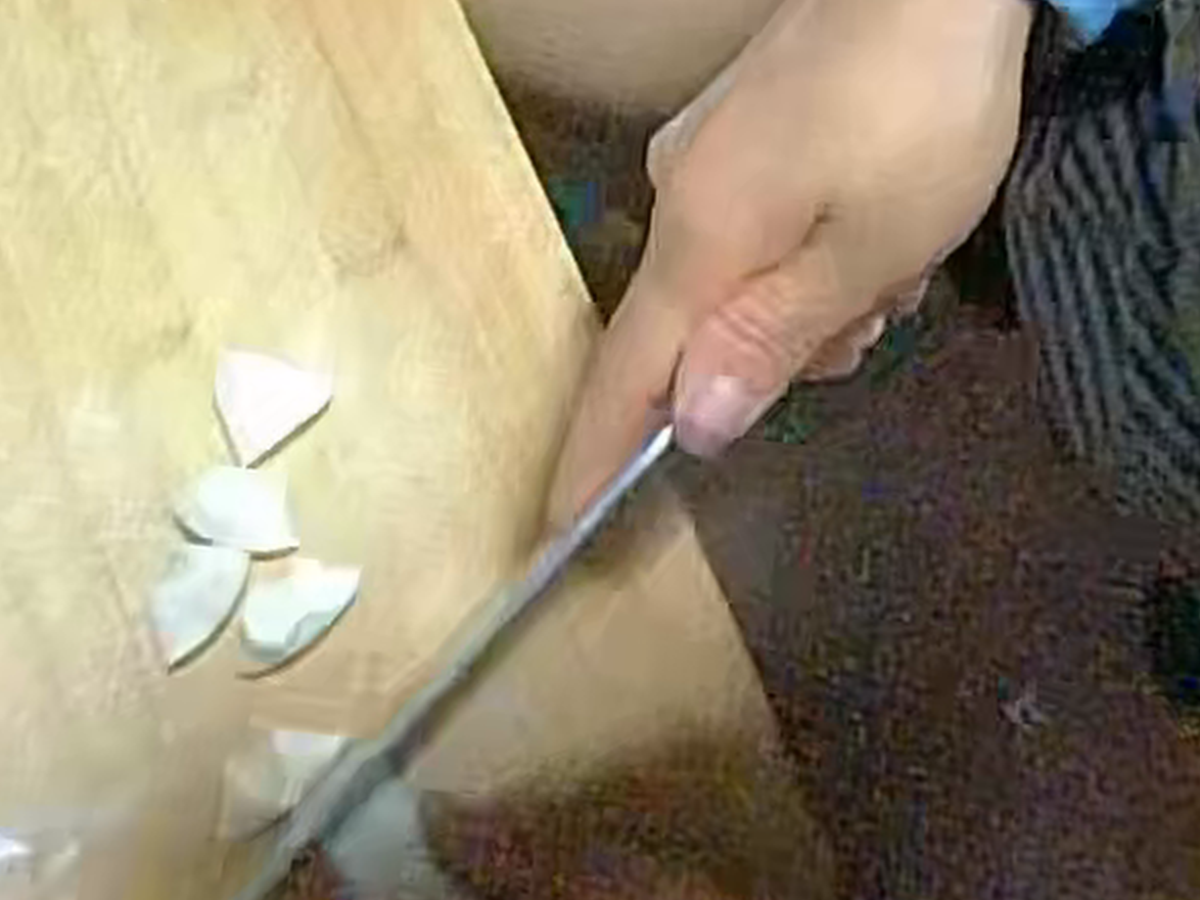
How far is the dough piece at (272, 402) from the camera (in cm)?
42.5
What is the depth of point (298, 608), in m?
0.403
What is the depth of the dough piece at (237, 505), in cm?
41.5
